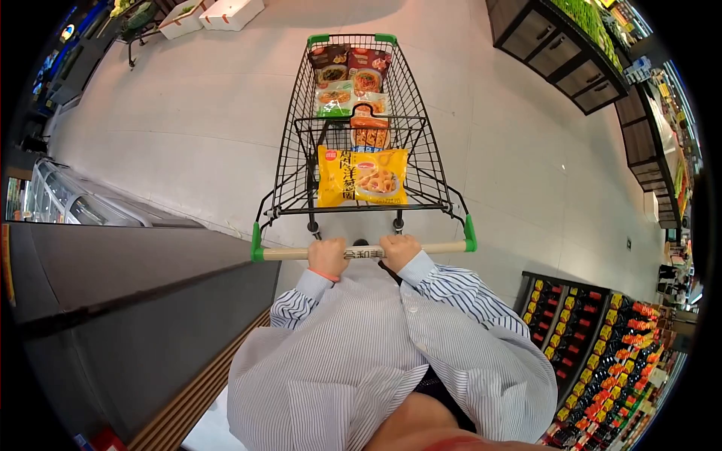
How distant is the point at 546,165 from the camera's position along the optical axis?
1.321m

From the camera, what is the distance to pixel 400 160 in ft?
2.231

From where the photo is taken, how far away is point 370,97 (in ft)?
3.186

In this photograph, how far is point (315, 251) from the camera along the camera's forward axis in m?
0.455

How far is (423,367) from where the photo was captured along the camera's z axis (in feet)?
0.577

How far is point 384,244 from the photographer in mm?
489

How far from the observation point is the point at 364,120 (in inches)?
37.17

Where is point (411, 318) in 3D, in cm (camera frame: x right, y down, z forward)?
(6.7, 11.5, 26.5)

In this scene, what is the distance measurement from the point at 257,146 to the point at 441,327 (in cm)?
138.3

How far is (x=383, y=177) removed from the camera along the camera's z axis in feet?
2.156

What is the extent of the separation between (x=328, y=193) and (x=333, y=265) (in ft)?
0.887

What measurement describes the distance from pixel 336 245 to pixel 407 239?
0.484 ft

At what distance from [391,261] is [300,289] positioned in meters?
0.195

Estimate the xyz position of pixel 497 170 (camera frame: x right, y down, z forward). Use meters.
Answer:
(1.015, -0.394, 1.416)

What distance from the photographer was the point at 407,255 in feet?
1.517

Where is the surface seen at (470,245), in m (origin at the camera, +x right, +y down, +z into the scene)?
(0.267, 0.048, 0.496)
